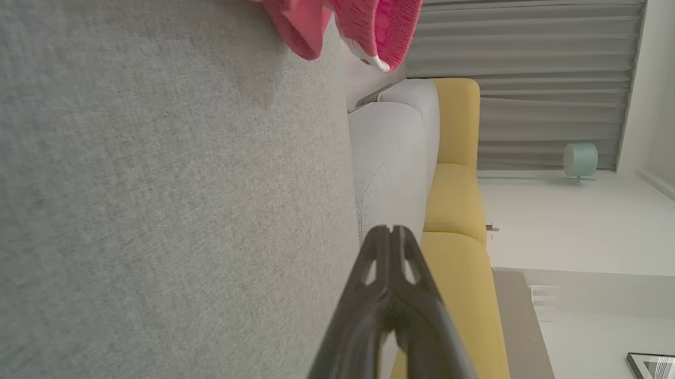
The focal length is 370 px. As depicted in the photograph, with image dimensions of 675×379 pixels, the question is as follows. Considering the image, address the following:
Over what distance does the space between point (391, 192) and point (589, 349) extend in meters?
1.631

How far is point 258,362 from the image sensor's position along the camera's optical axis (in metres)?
0.210

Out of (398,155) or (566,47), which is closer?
(398,155)

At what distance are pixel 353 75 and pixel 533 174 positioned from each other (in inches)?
101.56

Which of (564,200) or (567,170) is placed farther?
(567,170)

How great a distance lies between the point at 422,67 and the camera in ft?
11.702

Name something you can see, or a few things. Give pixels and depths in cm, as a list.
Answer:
- pleated curtain (530, 33): 321.0 cm

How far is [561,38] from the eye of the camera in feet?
10.321

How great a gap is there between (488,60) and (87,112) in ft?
12.455

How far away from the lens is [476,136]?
2833 mm

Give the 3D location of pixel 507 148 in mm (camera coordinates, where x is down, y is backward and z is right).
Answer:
(-430, -3618, 1747)

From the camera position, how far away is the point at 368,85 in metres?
2.061

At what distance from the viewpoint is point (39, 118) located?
0.112 m

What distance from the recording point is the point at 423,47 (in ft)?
11.469

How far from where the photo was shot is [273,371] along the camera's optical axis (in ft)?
0.738

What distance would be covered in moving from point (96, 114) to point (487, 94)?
3.824 meters

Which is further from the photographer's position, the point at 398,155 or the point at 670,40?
the point at 670,40

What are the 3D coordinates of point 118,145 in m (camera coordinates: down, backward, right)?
(-0.015, -0.134, -0.073)
